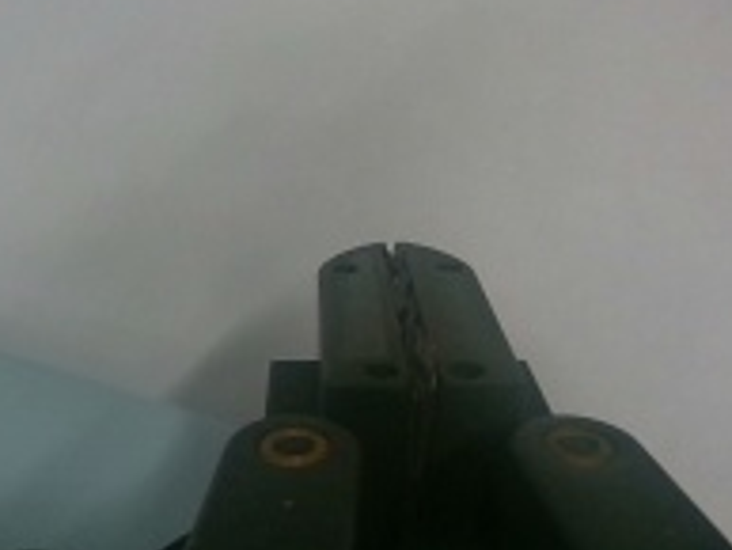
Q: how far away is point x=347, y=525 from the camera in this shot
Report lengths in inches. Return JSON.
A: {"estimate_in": 2.4}
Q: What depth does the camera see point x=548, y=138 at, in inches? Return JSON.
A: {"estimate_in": 5.7}
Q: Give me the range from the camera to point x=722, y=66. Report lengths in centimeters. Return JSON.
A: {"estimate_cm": 15.4}
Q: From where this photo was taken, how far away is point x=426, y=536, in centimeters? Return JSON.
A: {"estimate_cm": 7.9}
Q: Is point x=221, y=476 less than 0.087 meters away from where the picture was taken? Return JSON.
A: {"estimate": true}
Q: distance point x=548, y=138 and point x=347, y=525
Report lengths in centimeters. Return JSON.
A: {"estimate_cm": 9.9}
